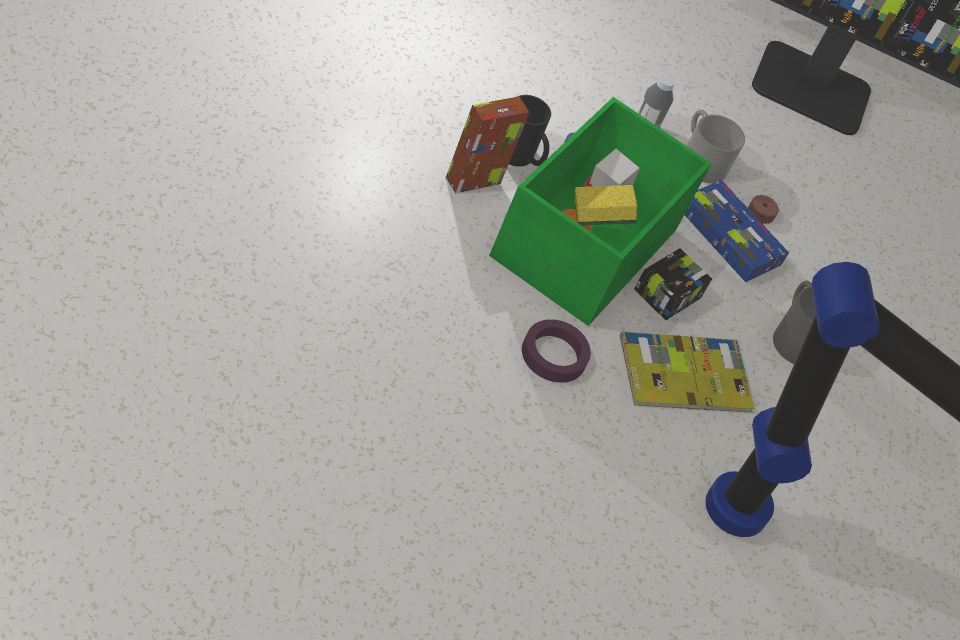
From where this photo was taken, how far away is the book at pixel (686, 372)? 2.73 m
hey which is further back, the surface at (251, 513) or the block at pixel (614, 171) the block at pixel (614, 171)
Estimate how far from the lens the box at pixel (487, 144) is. 2.79 m
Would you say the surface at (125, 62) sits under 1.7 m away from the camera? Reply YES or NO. NO
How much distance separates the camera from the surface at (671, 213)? 2.77 m
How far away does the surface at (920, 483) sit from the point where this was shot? 2.74 m
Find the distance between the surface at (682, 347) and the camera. 2.77 m
